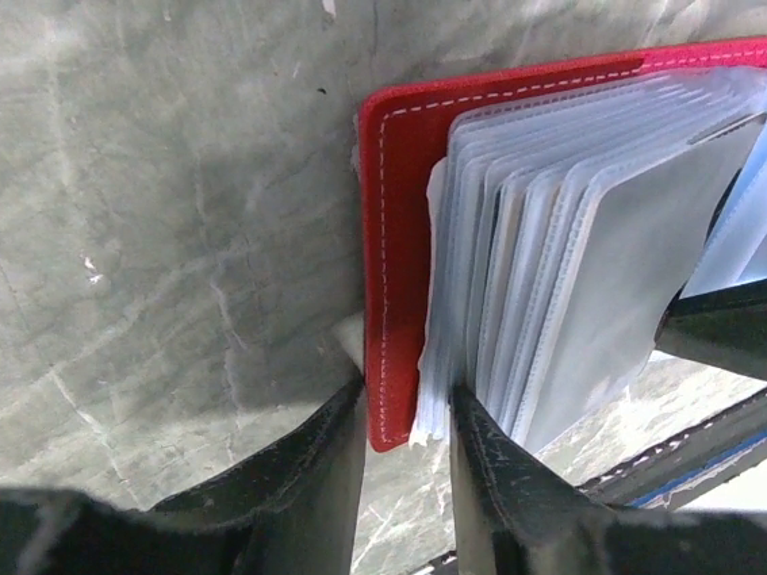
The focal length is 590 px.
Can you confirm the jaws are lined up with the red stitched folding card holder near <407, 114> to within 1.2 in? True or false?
False.
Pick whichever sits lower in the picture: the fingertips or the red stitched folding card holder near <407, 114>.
The fingertips.
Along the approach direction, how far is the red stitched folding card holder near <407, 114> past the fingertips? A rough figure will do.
0.01 m.
